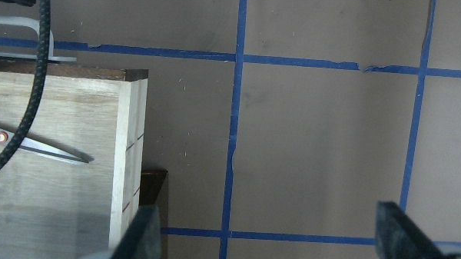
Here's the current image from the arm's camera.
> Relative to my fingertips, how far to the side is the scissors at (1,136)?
left by 23.5 cm
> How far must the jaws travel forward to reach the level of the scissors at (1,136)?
17.4 cm
